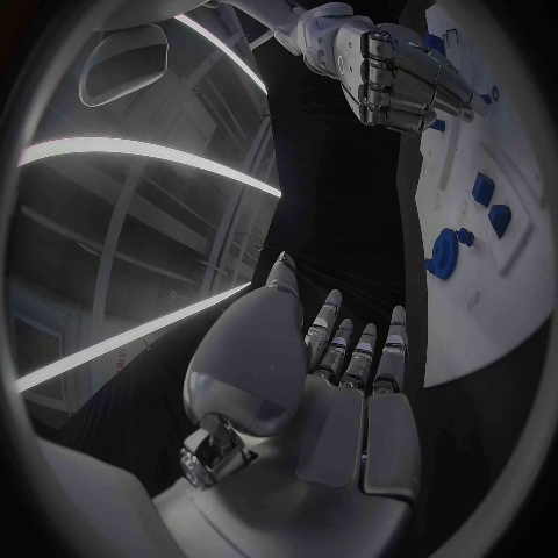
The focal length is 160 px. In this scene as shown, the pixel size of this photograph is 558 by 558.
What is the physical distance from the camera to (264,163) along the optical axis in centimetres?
270.8

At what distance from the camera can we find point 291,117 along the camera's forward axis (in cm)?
108.3

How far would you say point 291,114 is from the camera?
1.06 meters

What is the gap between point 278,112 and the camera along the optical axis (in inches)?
42.73

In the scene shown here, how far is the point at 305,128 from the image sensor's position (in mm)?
1101

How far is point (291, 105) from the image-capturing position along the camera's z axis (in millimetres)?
1002

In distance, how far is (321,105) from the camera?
0.91m

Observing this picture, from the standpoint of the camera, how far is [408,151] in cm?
34.8

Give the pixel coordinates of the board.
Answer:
[488,280]
